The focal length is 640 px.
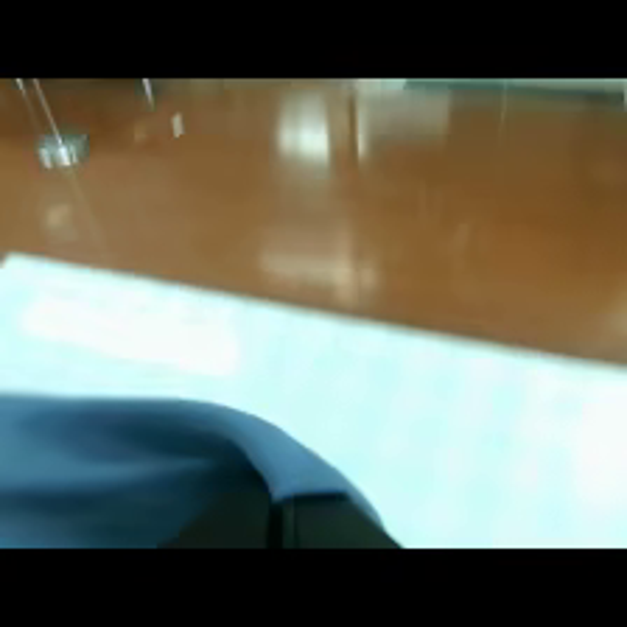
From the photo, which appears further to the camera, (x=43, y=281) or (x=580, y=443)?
(x=43, y=281)

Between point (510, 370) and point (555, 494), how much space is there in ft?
0.560

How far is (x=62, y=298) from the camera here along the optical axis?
101.5 cm

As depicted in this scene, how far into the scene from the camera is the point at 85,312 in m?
0.987

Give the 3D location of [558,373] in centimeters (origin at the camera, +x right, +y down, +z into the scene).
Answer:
(36.0, 3.2, 80.8)

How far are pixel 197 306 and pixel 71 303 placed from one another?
0.676 feet

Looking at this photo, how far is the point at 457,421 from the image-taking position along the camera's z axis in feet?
2.577

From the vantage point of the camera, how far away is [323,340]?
891 millimetres

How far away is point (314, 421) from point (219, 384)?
0.468 feet

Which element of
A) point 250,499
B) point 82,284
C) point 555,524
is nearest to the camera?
point 250,499

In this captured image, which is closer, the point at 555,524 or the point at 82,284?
the point at 555,524

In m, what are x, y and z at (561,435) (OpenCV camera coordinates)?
(0.339, 0.102, 0.754)

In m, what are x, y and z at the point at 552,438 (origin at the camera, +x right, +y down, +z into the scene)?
(0.329, 0.105, 0.754)

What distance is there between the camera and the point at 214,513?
0.490 ft

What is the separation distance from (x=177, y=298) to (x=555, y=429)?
0.555m

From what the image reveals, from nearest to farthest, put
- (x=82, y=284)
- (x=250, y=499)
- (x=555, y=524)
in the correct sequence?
(x=250, y=499) < (x=555, y=524) < (x=82, y=284)

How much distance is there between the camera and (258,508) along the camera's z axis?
15.3 cm

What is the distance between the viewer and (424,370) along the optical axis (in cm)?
83.9

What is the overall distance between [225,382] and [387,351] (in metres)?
0.223

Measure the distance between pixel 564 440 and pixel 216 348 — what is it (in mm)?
459

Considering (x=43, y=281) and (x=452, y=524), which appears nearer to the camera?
(x=452, y=524)

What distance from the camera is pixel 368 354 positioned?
0.867 metres

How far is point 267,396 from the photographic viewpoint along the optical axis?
2.774ft
